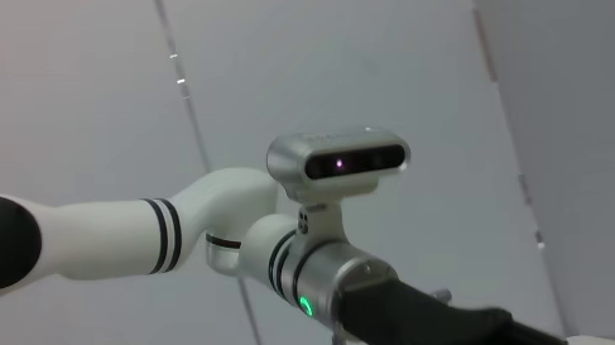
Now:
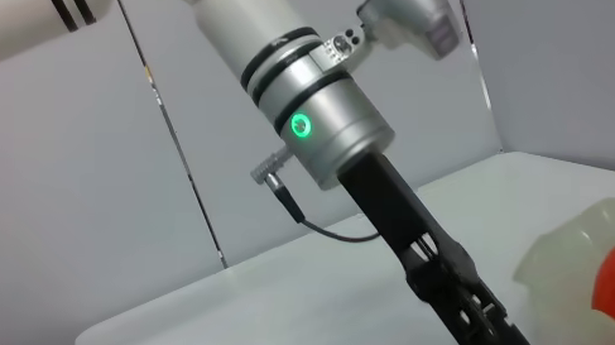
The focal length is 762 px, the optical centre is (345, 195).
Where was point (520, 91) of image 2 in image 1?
[587, 274]
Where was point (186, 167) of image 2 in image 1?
[258, 339]
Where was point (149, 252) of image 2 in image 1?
out of view
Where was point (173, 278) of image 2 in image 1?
out of view
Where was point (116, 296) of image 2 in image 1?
out of view
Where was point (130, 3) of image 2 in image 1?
hidden
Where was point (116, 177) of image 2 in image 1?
out of view
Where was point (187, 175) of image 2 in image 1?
out of view
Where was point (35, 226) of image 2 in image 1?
out of view
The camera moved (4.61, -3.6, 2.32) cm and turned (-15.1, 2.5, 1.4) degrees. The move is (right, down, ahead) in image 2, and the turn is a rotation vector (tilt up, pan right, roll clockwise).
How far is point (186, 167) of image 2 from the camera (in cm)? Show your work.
Match in image 1: (258, 339)
Lens distortion: small
Corrected for the turn = (258, 339) rotated by (15.1, -2.5, -1.4) degrees = (227, 139)
Shift in x = 227 - 186 = 41 px
Pixels from centre = 227 - 345 = -118 px
Depth = (focal length * move right - pixels from centre * move ahead) / shift = (762 * 4.61 - (-118) * 2.32) / 41 = (3512.82 - (-273.76)) / 41 = 3786.58 / 41 = 92.4 cm
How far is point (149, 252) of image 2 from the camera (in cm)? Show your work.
Match in image 1: out of view, so can't triangulate
Depth by eye ≈ 92.2 cm
